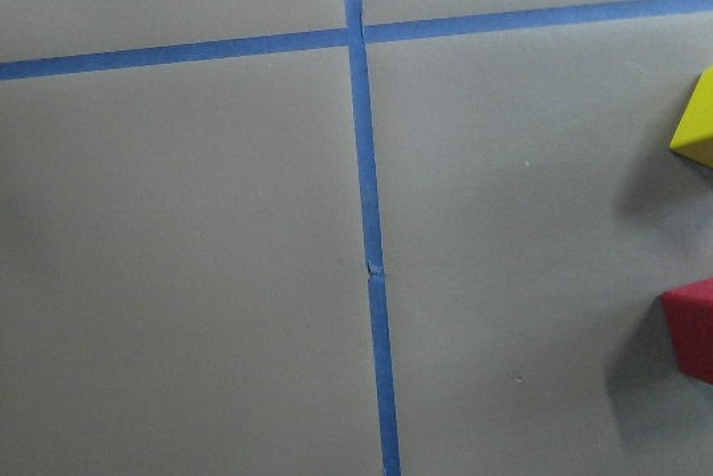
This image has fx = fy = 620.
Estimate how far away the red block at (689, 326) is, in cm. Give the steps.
Real size ~ 5.0 cm
Edge pixels: (689, 285), (689, 374)
Size in pixels = 374 - 285 = 89 px
Depth = focal length * real size / size in pixels = 620 * 5.0 / 89 = 34.8 cm
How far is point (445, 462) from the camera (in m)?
0.359
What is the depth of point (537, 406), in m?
0.356
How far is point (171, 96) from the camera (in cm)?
35.2
